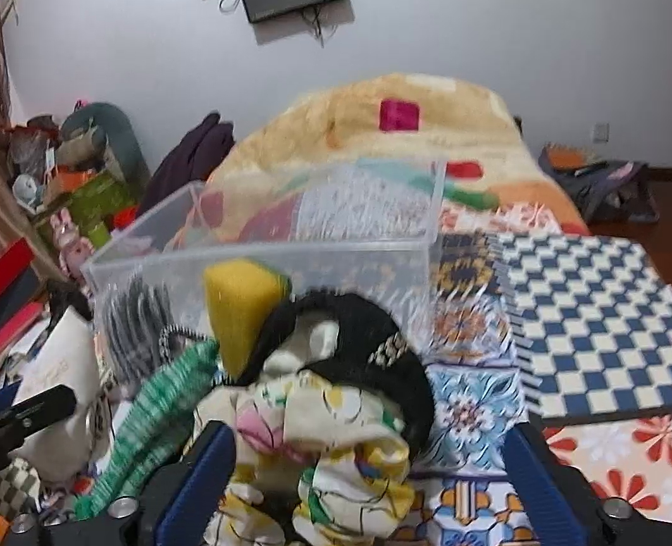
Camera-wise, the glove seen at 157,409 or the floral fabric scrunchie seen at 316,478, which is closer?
The floral fabric scrunchie
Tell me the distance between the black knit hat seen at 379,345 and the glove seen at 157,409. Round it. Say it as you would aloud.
Ten centimetres
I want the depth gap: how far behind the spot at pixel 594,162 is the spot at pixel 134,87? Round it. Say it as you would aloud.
Thirty-seven centimetres
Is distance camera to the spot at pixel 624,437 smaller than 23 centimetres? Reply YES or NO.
YES
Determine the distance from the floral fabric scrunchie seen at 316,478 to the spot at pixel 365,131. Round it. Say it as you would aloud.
Seventy-eight centimetres
